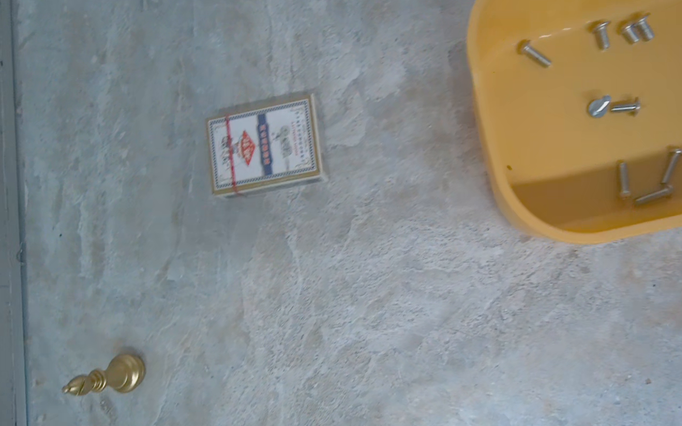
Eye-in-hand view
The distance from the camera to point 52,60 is 371 millimeters.
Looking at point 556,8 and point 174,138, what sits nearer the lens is point 556,8.
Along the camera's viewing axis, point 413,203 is 268 millimeters out.
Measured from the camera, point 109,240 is 327 millimeters away.
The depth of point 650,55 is 241 millimeters.
